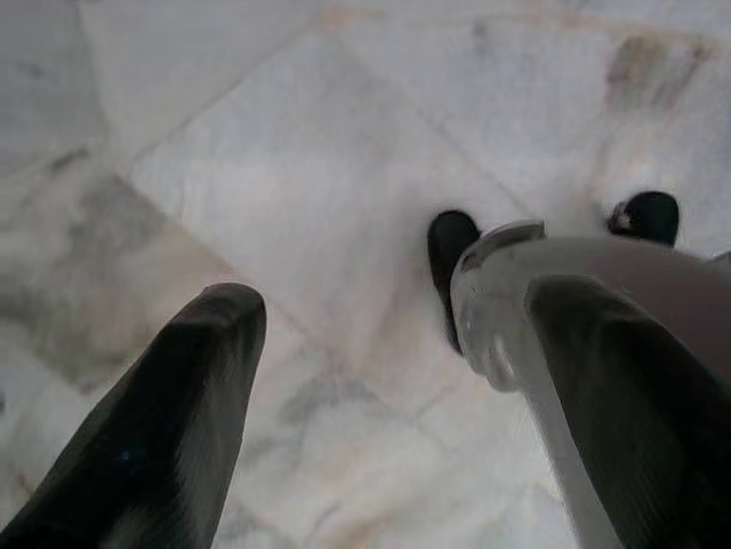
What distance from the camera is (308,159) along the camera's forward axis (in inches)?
23.94

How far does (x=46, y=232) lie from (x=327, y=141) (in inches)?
16.59

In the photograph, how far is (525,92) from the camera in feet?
1.886

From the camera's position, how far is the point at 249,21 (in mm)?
587

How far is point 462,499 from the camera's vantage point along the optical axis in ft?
2.214

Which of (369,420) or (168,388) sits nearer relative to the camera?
(168,388)

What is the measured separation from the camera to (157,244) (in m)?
0.643

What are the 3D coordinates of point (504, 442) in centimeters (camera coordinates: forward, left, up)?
(65.4, -19.0, -23.6)

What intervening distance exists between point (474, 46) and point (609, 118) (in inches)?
7.45

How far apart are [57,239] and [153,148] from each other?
196 mm

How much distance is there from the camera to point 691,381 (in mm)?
63

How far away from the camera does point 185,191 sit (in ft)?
2.060

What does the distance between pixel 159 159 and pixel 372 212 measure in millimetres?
297

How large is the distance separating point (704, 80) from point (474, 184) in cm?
29.7

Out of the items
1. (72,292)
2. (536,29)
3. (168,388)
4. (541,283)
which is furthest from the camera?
(72,292)

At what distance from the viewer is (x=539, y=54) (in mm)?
567

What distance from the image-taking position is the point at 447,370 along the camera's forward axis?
639 millimetres

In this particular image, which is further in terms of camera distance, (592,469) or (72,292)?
(72,292)

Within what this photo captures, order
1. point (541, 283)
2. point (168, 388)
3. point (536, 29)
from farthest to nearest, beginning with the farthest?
point (536, 29) > point (541, 283) > point (168, 388)

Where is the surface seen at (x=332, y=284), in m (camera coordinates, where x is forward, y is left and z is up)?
(0.631, 0.050, -0.014)

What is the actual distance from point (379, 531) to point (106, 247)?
1.877ft

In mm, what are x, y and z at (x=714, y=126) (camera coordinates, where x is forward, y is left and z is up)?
(566, -422, 181)
